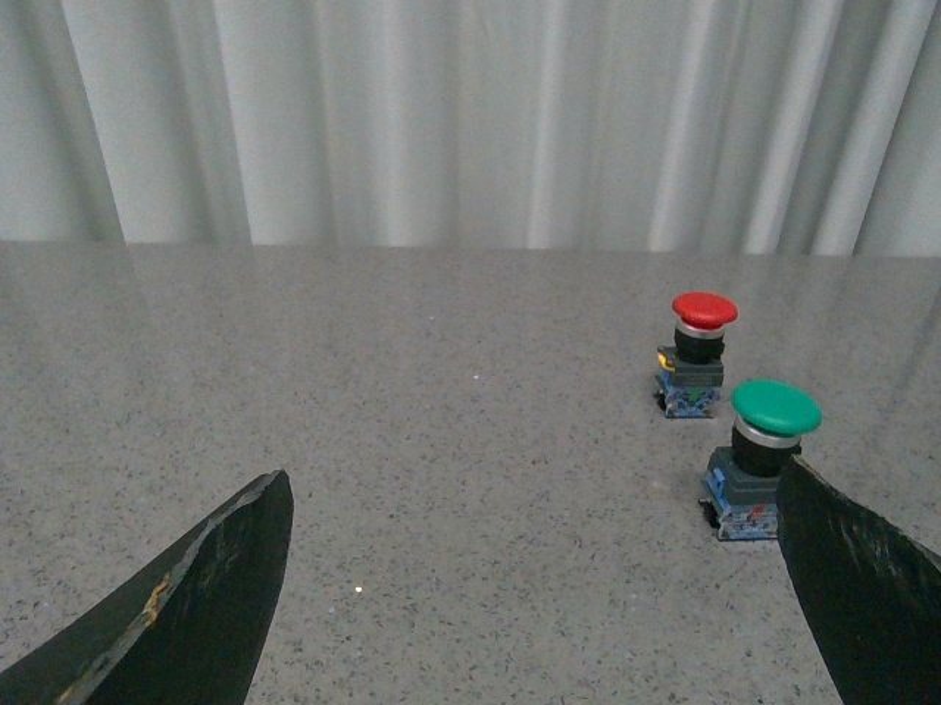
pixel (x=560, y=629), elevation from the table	0 millimetres
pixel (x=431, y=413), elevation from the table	0 millimetres
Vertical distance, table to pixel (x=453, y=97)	162 millimetres
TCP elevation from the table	156 millimetres
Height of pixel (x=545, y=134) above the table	129 millimetres
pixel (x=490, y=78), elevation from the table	181 millimetres
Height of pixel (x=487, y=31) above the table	226 millimetres
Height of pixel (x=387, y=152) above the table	107 millimetres
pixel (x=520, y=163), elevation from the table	96 millimetres
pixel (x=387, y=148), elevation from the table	111 millimetres
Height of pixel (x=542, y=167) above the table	94 millimetres
